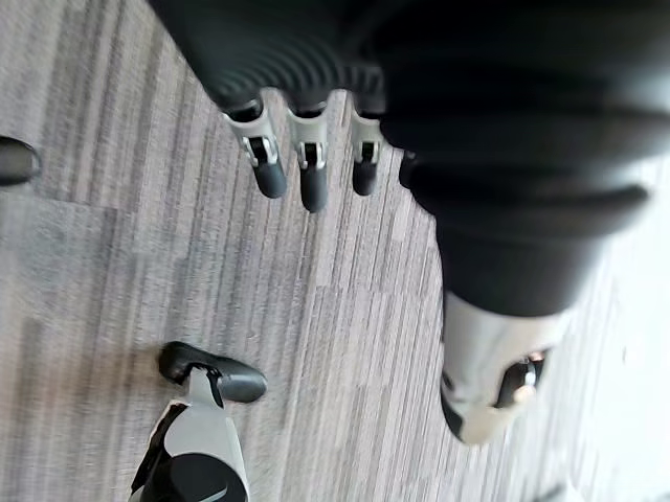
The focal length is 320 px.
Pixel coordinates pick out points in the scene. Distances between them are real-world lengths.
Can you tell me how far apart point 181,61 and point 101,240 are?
319 millimetres

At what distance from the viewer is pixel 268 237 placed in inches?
24.37

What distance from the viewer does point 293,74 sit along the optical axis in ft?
0.239

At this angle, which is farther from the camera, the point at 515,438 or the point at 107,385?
the point at 515,438

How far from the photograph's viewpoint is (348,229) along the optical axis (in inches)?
27.53

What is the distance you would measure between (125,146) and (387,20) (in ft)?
1.948

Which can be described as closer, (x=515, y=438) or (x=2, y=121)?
(x=2, y=121)

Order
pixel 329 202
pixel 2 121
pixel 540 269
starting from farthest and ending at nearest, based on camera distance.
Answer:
pixel 329 202, pixel 2 121, pixel 540 269

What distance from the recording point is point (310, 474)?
0.715 m

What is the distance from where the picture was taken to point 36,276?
1.553 feet

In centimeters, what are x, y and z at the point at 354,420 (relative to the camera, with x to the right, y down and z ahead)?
(2.5, 38.4, 75.7)

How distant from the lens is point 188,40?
0.061m

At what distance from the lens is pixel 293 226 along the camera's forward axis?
0.641m

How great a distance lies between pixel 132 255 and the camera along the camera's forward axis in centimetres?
52.4

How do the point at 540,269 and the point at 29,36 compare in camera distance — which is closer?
the point at 540,269

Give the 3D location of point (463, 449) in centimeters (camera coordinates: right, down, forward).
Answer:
(35.0, 55.8, 93.7)

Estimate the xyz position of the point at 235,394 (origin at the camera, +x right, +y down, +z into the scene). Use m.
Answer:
(-0.203, 0.253, 0.595)

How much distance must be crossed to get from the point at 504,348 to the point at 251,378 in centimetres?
60.0

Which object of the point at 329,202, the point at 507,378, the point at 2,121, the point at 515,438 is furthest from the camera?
the point at 515,438

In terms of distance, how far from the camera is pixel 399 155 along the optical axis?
0.745m

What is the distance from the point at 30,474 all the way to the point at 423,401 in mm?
792

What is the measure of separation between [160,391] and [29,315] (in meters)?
0.226

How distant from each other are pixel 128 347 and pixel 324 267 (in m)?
0.374
